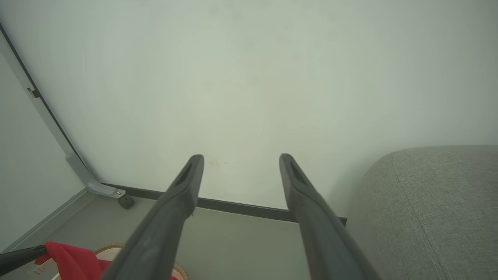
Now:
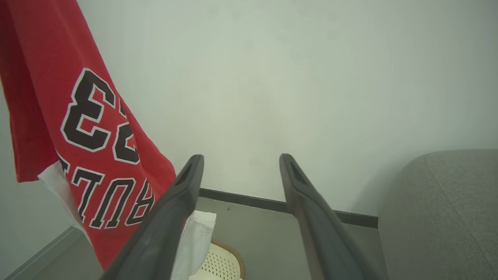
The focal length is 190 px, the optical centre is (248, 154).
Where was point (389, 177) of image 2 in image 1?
[357, 177]
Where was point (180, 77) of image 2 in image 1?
[124, 68]
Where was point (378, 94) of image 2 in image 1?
[341, 84]
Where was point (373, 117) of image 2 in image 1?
[337, 111]
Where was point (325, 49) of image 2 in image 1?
[278, 32]
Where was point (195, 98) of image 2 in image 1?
[143, 92]
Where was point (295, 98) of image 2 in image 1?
[252, 91]
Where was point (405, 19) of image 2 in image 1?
out of view
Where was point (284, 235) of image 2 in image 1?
[250, 241]
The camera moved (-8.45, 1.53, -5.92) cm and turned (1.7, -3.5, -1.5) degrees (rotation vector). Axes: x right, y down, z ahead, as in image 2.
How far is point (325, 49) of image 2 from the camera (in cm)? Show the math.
Match in image 1: (278, 32)
Lens distortion: small
Without the rotation = (278, 32) rotated by (-1.7, 3.5, 1.5) degrees = (292, 39)
Shift in x = 292 - 325 = -33 px
Pixels from centre = 292 - 248 = 44 px
Depth = (focal length * move right - pixels from centre * move ahead) / shift = (190 * (-8.45) - 44 * (-5.92)) / (-33) = (-1605.5 - (-260.48)) / (-33) = -1345.02 / (-33) = 40.8 cm
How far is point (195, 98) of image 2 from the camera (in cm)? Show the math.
Match in image 1: (143, 92)
Lens distortion: small
Without the rotation = (143, 92) rotated by (-1.7, 3.5, 1.5) degrees = (160, 98)
Shift in x = 160 - 195 = -35 px
Pixels from centre = 160 - 248 = -88 px
Depth = (focal length * move right - pixels from centre * move ahead) / shift = (190 * (-8.45) - (-88) * (-5.92)) / (-35) = (-1605.5 - 520.96) / (-35) = -2126.46 / (-35) = 60.8 cm
